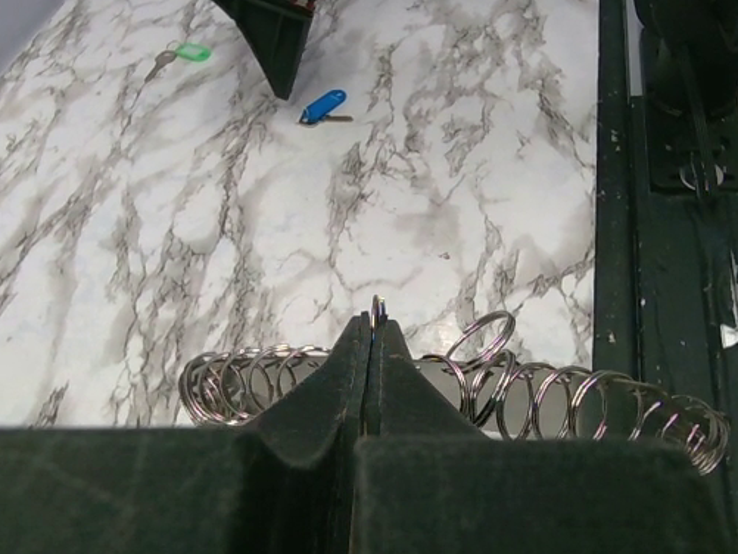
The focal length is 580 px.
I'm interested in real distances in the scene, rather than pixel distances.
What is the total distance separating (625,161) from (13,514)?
488 millimetres

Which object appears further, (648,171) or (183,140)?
(183,140)

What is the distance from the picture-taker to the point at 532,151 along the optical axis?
47.4 centimetres

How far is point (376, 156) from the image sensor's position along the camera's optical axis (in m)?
0.51

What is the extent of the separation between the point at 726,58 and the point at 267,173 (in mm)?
376

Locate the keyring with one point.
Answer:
(321, 106)

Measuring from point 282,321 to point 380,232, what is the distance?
105 millimetres

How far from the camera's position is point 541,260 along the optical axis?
0.41m

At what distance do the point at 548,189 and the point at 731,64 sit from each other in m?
0.15

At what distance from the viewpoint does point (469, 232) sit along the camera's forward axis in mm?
443

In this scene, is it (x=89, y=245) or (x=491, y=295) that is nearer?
(x=491, y=295)

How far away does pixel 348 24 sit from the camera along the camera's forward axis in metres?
0.63

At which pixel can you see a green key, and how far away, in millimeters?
(190, 53), 663 millimeters

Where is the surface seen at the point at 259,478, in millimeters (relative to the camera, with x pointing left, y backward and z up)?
(8, -42, -14)

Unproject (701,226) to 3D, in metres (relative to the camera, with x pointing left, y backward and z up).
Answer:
(-0.239, -0.399, 0.036)

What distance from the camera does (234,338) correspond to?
0.44m

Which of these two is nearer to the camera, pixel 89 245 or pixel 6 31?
pixel 89 245

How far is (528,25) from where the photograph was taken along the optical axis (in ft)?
1.86

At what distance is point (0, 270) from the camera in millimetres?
532
